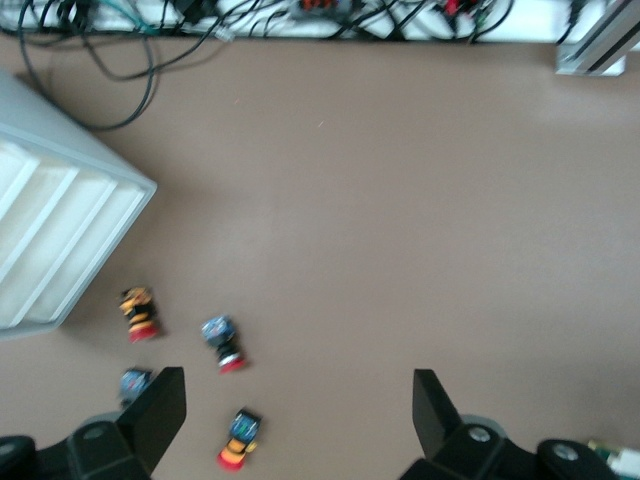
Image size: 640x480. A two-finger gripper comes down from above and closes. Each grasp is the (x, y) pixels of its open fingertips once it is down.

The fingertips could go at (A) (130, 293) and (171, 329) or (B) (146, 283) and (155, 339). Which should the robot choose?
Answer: B

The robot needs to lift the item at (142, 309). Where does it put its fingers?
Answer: [[124, 319], [164, 309]]

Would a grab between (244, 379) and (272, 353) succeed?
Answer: No

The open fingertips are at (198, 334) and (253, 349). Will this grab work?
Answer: Yes

